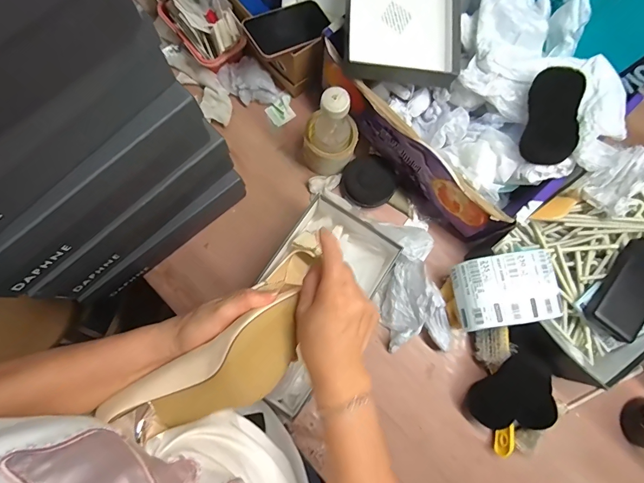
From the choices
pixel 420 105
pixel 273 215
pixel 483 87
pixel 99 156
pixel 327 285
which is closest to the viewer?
pixel 327 285

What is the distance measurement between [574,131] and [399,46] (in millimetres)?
271

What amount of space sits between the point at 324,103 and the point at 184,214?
0.868ft

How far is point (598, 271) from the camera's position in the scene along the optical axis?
604 millimetres

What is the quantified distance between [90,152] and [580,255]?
0.708 m

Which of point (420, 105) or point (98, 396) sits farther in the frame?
point (420, 105)

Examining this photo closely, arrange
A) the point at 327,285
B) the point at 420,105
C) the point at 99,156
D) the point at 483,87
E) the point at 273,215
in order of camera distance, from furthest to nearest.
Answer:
1. the point at 273,215
2. the point at 420,105
3. the point at 483,87
4. the point at 99,156
5. the point at 327,285

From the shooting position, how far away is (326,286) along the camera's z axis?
0.331 m

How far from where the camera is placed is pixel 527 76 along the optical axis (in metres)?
0.527

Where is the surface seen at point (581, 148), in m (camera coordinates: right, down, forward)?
(0.341, -0.122, 0.488)

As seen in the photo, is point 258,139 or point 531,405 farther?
point 258,139

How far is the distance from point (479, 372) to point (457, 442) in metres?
0.121

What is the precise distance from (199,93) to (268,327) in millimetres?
537

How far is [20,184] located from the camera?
0.321 metres

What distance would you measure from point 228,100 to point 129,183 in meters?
0.335

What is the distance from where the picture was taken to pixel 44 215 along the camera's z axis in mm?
353

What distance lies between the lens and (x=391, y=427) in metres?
0.604

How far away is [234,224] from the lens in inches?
25.88

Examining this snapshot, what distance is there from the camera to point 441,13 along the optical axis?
587 millimetres

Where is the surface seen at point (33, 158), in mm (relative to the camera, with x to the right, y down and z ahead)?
(-244, -70, 307)

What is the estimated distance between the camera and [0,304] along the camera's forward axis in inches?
27.38

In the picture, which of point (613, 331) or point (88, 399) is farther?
point (613, 331)

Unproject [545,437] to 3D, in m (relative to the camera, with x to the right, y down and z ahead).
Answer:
(0.353, 0.311, 0.586)
